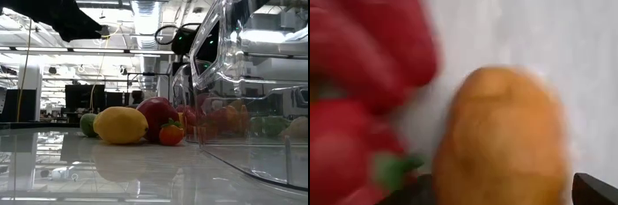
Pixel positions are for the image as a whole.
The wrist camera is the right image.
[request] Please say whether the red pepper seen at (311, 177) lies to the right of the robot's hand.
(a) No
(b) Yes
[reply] (a) No
